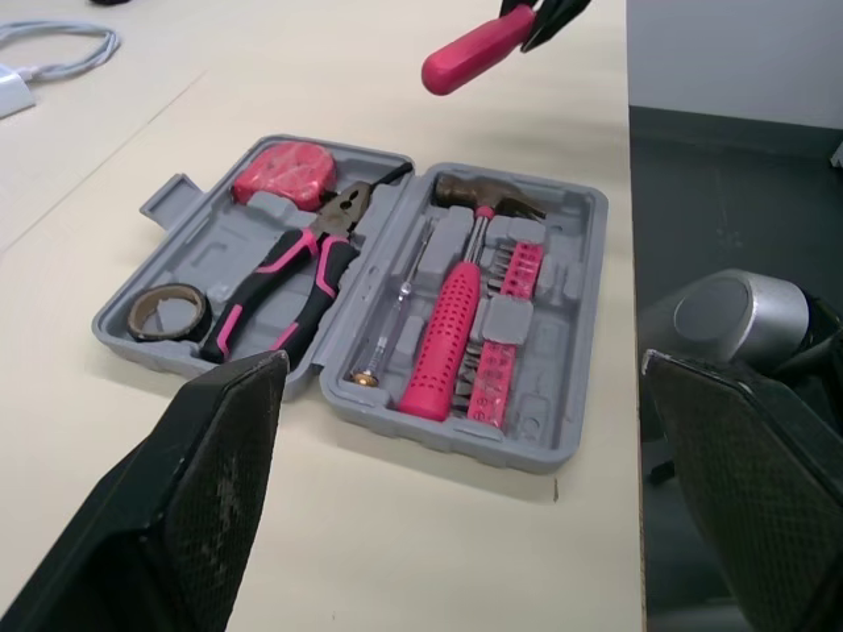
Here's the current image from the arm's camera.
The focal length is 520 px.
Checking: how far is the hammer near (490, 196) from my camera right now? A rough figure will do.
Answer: 33 centimetres.
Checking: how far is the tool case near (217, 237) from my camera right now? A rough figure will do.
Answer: 32 centimetres.
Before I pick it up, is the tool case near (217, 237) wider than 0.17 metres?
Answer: No.
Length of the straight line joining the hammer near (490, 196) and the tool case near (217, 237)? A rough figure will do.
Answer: 17 centimetres.
